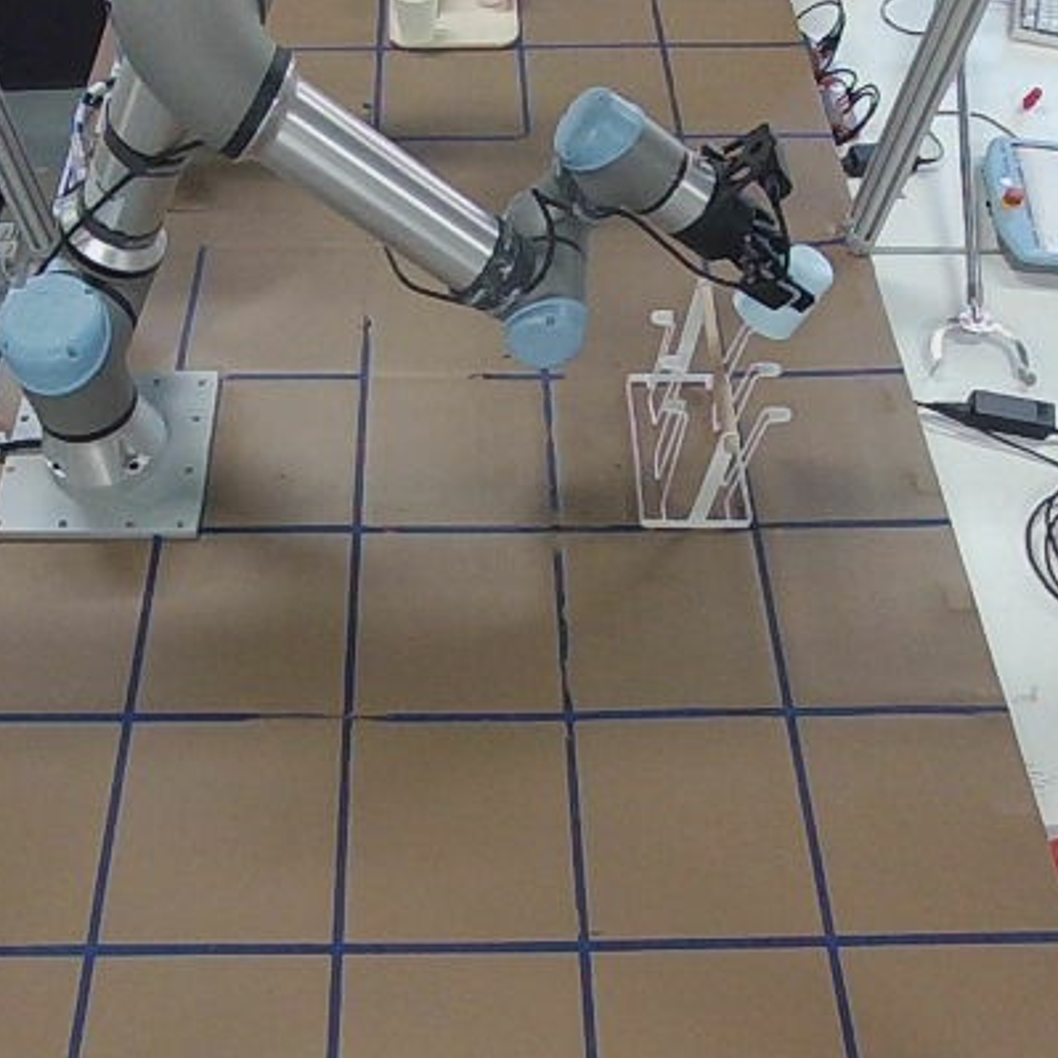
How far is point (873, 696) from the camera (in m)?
1.065
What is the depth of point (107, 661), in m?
1.095
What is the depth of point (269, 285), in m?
1.379
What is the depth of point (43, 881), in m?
0.978
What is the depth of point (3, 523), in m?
1.179
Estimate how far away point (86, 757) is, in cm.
103.8
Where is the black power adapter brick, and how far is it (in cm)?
(1008, 412), 132.6 cm
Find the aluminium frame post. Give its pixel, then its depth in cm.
(910, 115), 121.9 cm
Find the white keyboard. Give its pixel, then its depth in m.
(1048, 9), 1.767 m
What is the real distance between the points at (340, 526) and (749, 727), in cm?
52.2
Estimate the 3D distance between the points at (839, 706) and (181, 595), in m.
0.748
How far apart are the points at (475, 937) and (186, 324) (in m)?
0.888
